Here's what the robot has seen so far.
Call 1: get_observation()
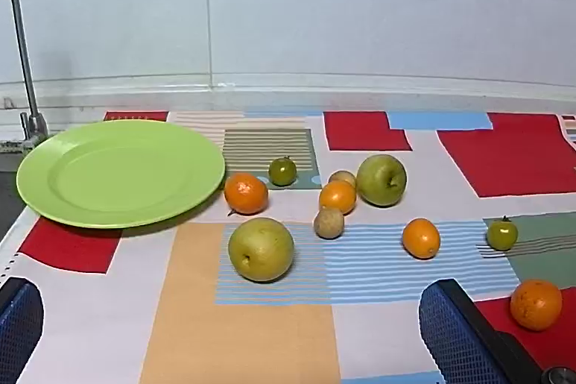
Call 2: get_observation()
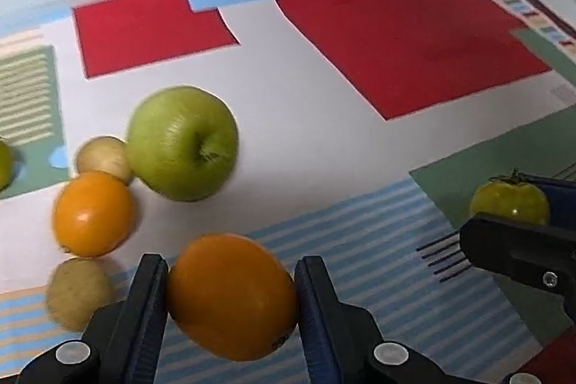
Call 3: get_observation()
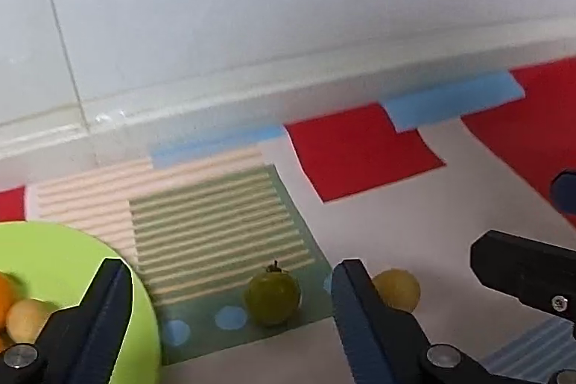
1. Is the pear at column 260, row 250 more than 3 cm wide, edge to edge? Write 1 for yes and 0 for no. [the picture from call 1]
1
